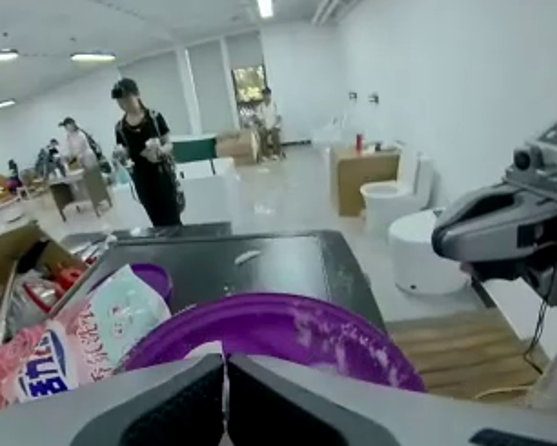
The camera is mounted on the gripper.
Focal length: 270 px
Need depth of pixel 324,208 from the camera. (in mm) 3223 mm or so.
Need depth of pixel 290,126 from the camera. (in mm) 5170 mm or so.
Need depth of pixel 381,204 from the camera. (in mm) 2384 mm or so.
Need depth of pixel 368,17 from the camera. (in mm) 3151 mm or so.
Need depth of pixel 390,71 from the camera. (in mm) 2947 mm or so.
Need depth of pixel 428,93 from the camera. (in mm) 2267 mm or so.
